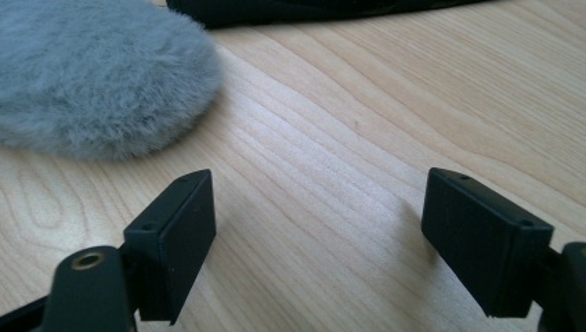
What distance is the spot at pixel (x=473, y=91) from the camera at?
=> 13.4 cm.
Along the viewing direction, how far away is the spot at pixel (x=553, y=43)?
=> 14.7 cm.
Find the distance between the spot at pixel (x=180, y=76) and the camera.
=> 10.6 cm.
